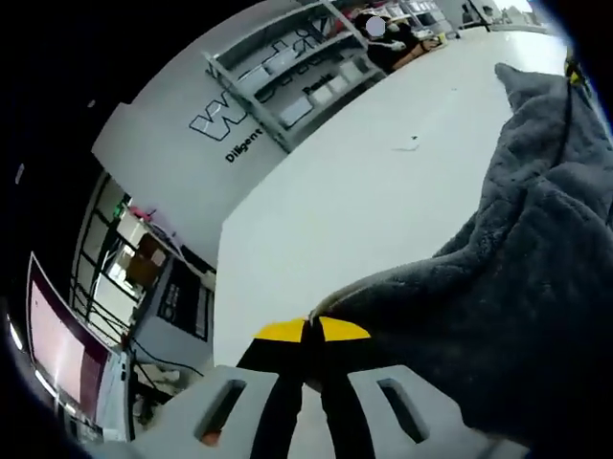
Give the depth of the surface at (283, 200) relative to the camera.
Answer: 0.48 m
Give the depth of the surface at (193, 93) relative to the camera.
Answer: 1.70 m
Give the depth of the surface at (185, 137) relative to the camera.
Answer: 1.86 m
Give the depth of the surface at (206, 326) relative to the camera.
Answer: 1.64 m
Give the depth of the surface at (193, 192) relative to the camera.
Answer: 2.09 m
